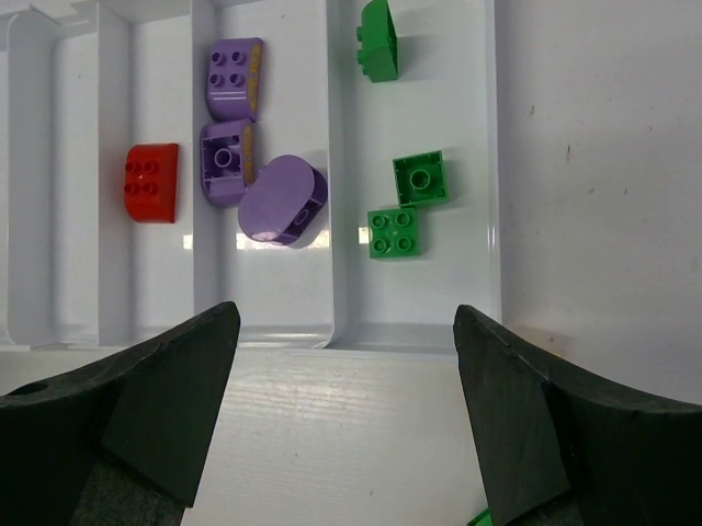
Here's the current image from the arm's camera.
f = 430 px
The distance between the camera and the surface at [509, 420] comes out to 93 mm.
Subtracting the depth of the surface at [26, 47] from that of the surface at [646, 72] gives -77 mm.
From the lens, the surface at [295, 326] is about 314 mm away.
